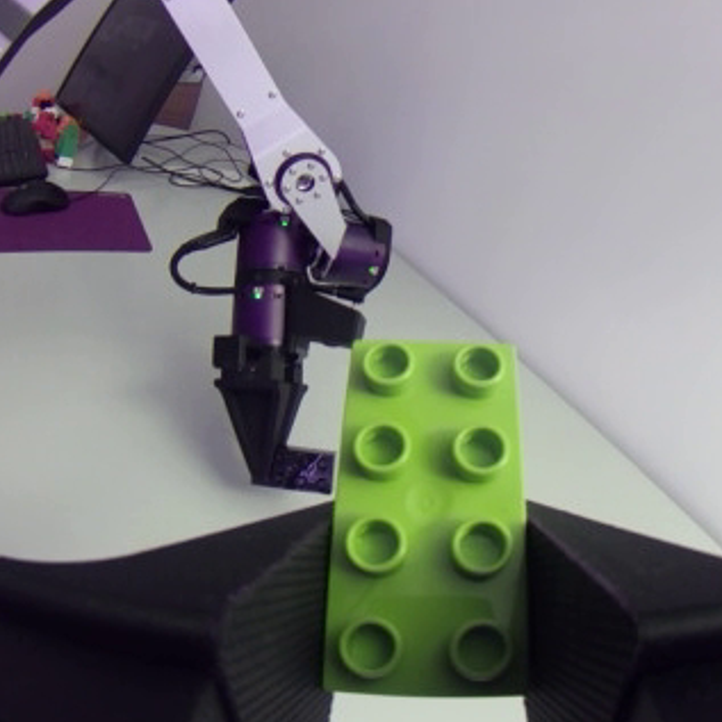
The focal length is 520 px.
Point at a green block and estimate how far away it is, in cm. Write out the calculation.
Pixel: (427, 556)
Edge pixels: (335, 519), (524, 519)
Size in the image = 524 - 335 = 189 px
Actual size ≈ 3.3 cm
Distance = focal length * actual size / size in the image = 520 * 3.3 / 189 = 9.1 cm
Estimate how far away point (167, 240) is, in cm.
71.9
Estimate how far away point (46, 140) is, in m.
0.81
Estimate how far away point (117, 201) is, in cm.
75.4
